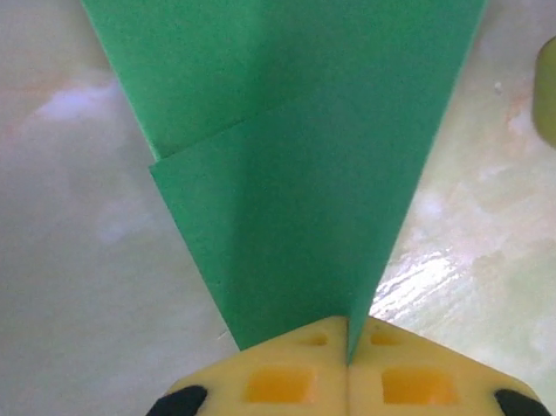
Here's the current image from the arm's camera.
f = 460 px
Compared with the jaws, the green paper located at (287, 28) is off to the left.
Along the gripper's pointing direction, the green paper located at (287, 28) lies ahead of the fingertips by 0.9 inches.
